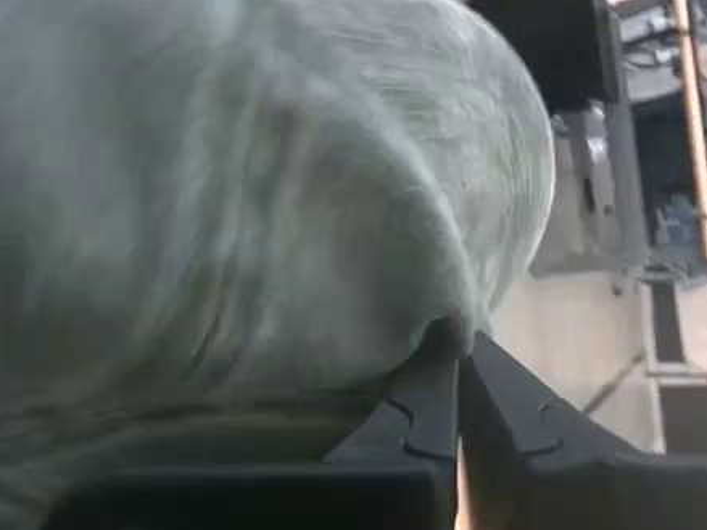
Q: Tell me whether the spot at pixel column 136, row 360 is closer to the camera than the spot at pixel column 553, row 331.
A: yes
Q: how far between the spot at pixel column 132, row 116 and the spot at pixel column 136, row 360
Report lengths in cm. Roughly is fine. Digits only.
A: 5
Q: Judging from the image, how far is the spot at pixel column 553, row 331 from the spot at pixel column 157, row 71? Report lengths in cm. Roughly is fine. Digits only.
A: 294
Q: I want the depth gap: how far behind the spot at pixel column 157, row 71 is the spot at pixel column 567, row 331? Report lengths in cm. Roughly is fine. Digits only.
A: 282
Q: Work out how far the spot at pixel column 132, row 116 is from the camera's viewpoint. Report lengths in cm. Roughly is fine. Digits only.
A: 11
Q: The spot at pixel column 213, row 358 is how far from the camera? Report lengths in cm. Roughly is fine. Digits only.
A: 11
Q: Determine the distance from the spot at pixel column 590, row 78 to the spot at pixel column 213, row 358. Report lengths in cm. Roughly is fine. Digits only.
A: 232
